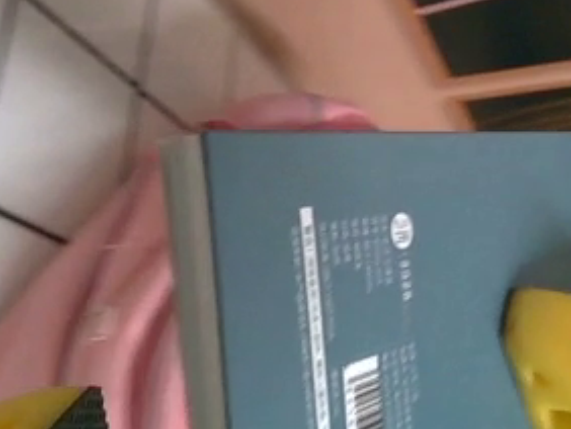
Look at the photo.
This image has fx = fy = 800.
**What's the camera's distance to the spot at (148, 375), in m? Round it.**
0.31 m or so.

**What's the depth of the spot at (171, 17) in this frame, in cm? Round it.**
48 cm, roughly.

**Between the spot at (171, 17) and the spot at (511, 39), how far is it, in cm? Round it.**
approx 29 cm

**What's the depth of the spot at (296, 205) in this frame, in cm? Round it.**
14 cm.

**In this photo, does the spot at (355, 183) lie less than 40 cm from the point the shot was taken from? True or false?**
True.

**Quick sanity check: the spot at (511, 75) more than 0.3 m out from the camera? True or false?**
True.

